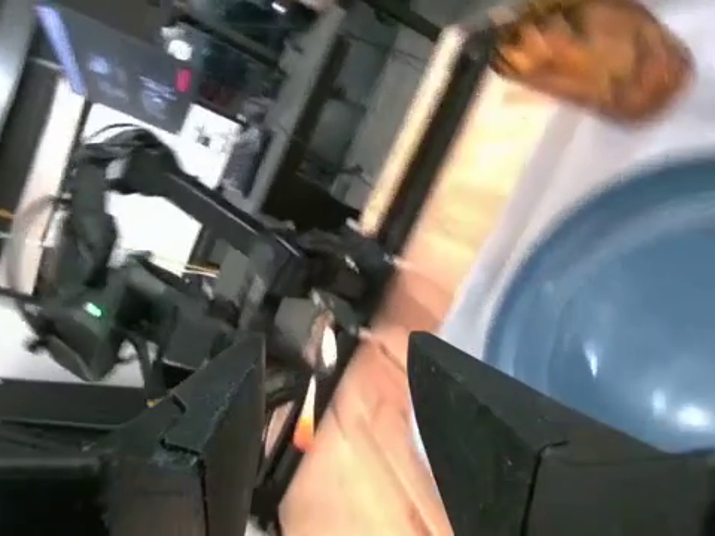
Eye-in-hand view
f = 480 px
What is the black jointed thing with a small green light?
It appears to be a robot arm.
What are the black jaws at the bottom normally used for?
They are used for gripping and holding objects.
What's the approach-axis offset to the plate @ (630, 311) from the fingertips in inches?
7.8 inches
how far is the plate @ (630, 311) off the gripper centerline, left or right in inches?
right: 8.4 inches
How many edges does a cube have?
Twelve edges.
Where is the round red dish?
The round dish is blue, at the right.
